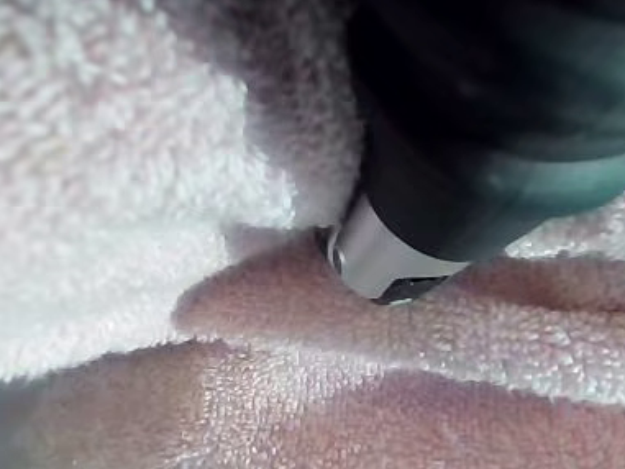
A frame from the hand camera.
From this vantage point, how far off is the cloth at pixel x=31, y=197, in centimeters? Estimated at 9.1 centimeters.
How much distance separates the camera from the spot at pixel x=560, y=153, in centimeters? Somewhere near 6.5 centimeters.
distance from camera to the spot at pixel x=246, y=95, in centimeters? I'd estimate 8.6 centimeters.
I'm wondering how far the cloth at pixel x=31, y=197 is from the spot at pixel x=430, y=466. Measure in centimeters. Approximately 9.5 centimeters.
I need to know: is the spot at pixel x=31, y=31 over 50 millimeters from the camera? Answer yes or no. Yes.
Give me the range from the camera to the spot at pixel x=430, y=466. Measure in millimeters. 111 millimeters, roughly.
